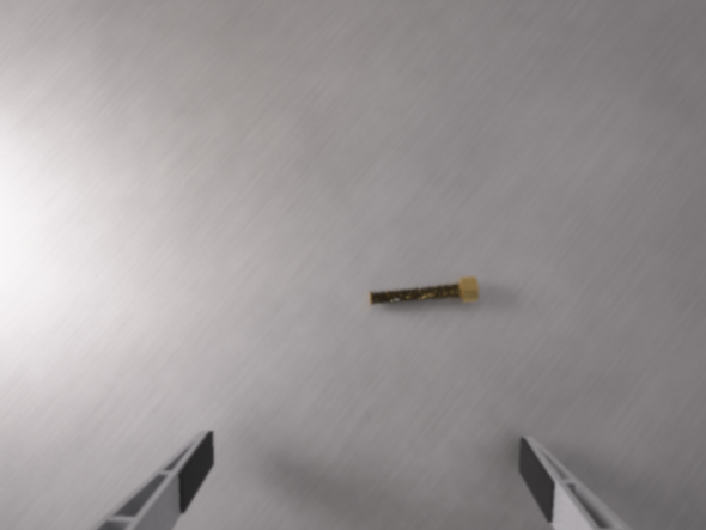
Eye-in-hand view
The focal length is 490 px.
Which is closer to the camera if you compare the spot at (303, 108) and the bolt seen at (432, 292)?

the bolt seen at (432, 292)

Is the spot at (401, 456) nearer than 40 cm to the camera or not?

yes

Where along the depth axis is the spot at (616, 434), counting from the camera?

approximately 16.7 cm

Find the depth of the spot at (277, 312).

approximately 18.7 cm

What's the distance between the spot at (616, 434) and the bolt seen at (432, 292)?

approximately 7.9 cm

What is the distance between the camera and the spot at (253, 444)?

approximately 17.8 cm

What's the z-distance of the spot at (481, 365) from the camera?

approximately 17.6 cm

